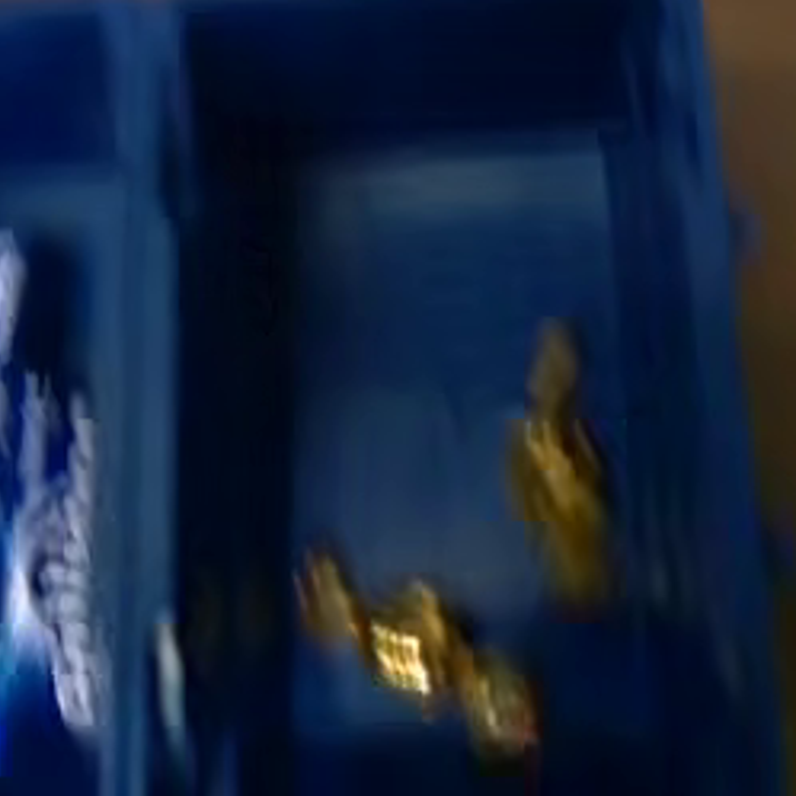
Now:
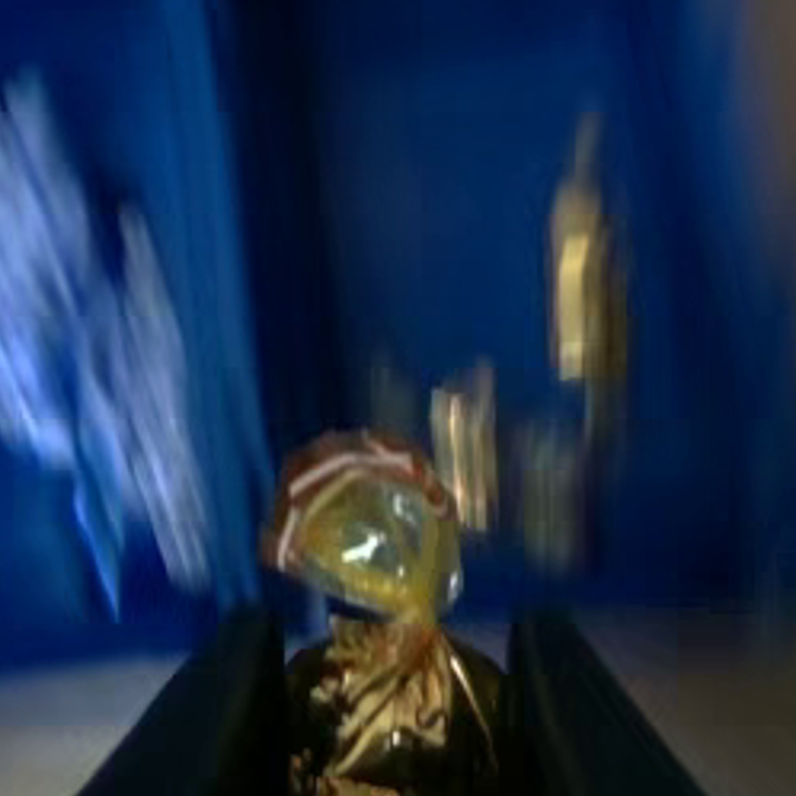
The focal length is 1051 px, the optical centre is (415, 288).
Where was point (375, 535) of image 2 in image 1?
moved
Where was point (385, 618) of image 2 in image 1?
on the gripper
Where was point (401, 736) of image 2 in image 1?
moved
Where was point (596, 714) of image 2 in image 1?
on the gripper
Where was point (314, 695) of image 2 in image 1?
on the gripper
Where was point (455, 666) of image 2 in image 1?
on the gripper
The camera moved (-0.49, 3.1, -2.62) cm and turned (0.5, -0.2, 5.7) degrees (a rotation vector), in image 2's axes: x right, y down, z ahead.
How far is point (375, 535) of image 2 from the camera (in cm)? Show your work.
Same point in image 1: it moved, so can't triangulate
Depth by eye ≈ 8.7 cm
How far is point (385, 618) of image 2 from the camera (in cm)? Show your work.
Same point in image 1: it moves with the camera, so can't triangulate
Depth by eye ≈ 8.6 cm
